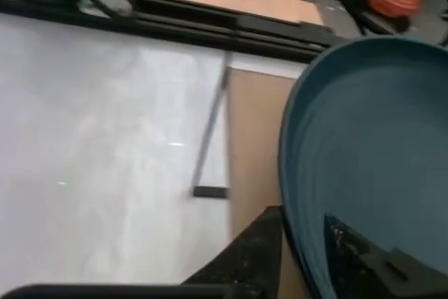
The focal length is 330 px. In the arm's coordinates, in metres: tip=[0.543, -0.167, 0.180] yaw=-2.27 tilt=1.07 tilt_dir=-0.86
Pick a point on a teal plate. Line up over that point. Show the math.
Teal plate: pixel (424, 154)
Where the gripper would land: (294, 220)
Offset right in the image ~ 0.089 m
Offset up in the image ~ 0.066 m
Image right, in the arm's axes = (cos(yaw), sin(yaw)) = (cos(-2.27), sin(-2.27)) = (-0.644, -0.765)
Image up, in the arm's axes = (-sin(yaw), cos(yaw)) = (0.765, -0.644)
Move = offset right * image right + offset up * image up = 0.089 * (-0.644, -0.765) + 0.066 * (0.765, -0.644) = (-0.007, -0.111) m
Goal = tip + move = (0.543, -0.167) + (-0.007, -0.111) = (0.536, -0.278) m
Distance to move = sqrt((-0.007)**2 + (-0.111)**2) = 0.111 m
Lined up to begin with (within 0.02 m)? 0.111 >= 0.02, so no
